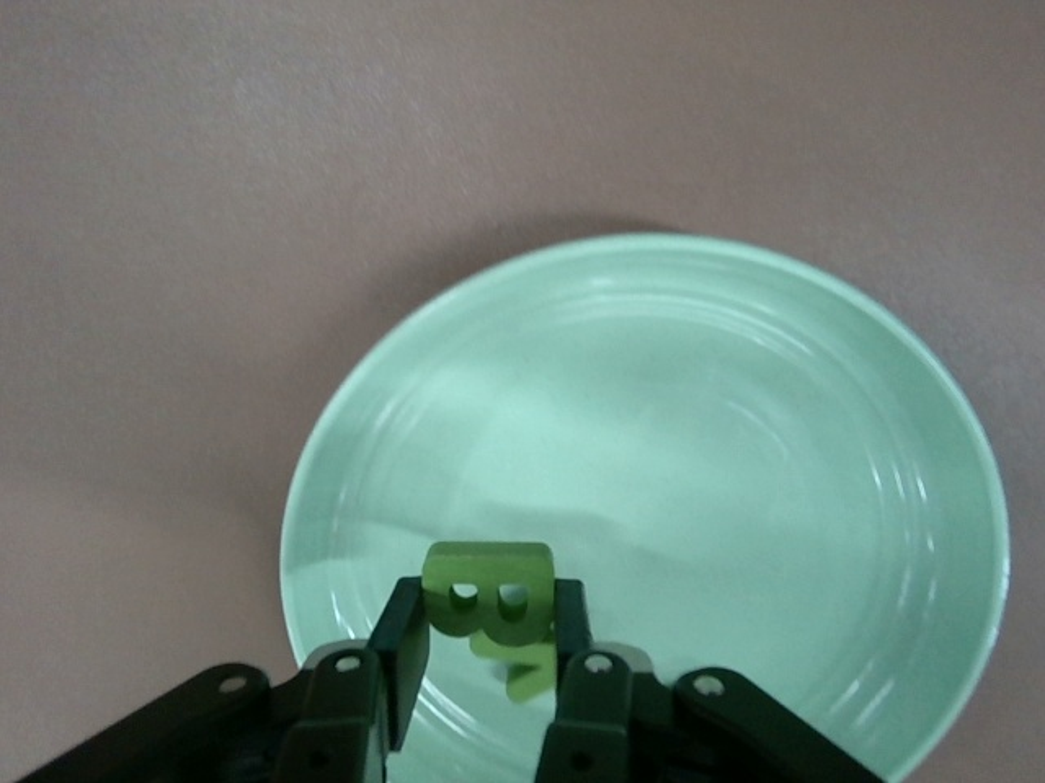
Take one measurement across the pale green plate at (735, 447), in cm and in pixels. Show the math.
Real span: about 18.4 cm
Edges: (324, 412), (1006, 550)
Span in pixels = sqrt((1006 - 324)^2 + (550 - 412)^2) = 696 px
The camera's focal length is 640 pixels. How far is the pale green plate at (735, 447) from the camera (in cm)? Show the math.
Depth = focal length * real span / span in pixels = 640 * 18.4 / 696 = 16.9 cm
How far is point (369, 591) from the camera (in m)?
0.20
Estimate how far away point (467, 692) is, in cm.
20.9
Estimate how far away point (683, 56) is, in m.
0.17
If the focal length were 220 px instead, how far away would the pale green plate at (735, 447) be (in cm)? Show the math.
Depth = focal length * real span / span in pixels = 220 * 18.4 / 696 = 5.8 cm
